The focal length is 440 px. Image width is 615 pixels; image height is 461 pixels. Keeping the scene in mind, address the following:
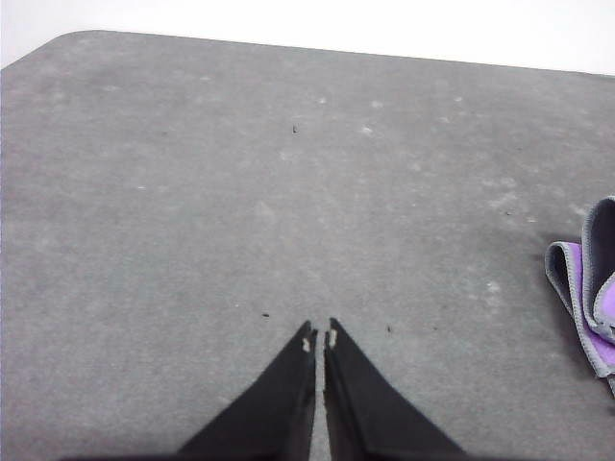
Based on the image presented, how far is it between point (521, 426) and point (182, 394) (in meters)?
0.167

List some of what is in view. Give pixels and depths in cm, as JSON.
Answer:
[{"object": "clothes", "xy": [588, 279], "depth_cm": 27.6}]

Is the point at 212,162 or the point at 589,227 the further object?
the point at 212,162

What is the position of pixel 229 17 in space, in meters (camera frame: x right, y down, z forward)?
(-0.134, -0.314, 0.650)

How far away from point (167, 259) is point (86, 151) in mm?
166

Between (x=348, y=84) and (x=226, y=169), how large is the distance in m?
0.266

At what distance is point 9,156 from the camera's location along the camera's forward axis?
365 mm

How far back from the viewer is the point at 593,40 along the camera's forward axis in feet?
2.190

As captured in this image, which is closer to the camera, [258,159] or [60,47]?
[258,159]

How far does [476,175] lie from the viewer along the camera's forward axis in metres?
0.411

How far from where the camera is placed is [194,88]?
0.514 meters

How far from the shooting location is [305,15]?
2.125 ft

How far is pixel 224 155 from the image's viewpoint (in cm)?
39.9

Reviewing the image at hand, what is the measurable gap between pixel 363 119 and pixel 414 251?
224 millimetres

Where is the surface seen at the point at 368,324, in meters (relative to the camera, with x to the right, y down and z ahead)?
(0.029, 0.056, 0.258)

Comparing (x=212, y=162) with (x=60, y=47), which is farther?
(x=60, y=47)

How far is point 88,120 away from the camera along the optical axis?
1.402 feet

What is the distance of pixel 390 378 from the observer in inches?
9.10
